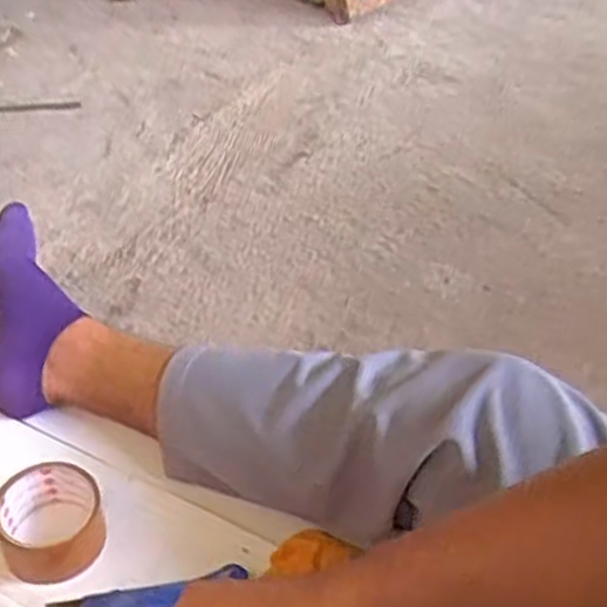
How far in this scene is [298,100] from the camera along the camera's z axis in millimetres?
1269

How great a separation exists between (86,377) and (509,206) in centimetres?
59.7

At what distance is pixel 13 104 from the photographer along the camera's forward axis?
4.093 ft

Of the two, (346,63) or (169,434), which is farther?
(346,63)

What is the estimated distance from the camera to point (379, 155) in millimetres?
1185

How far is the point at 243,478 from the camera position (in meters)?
0.726

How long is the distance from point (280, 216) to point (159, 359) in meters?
0.347

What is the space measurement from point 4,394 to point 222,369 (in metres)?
0.234

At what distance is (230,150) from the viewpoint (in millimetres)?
1169

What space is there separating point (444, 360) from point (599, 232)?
0.498 m

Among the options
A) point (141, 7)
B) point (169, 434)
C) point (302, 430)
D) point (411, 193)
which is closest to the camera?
point (302, 430)

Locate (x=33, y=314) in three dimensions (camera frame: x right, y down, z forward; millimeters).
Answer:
(-276, 11, 844)

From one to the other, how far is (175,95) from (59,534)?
79.3cm

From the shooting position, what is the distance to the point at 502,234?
3.476ft

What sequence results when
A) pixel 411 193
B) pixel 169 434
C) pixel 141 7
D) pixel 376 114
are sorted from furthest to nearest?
pixel 141 7 > pixel 376 114 > pixel 411 193 > pixel 169 434

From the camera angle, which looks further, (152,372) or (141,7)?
(141,7)

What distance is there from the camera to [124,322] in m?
0.918

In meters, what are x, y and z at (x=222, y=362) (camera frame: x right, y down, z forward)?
(-0.073, 0.053, 0.743)

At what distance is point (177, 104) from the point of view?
1.280 meters

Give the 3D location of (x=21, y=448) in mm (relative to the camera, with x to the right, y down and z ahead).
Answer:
(-261, 134, 766)

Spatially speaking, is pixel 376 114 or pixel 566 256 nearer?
pixel 566 256

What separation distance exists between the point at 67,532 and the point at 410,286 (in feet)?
1.577

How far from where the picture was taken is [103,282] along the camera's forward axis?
3.174 ft
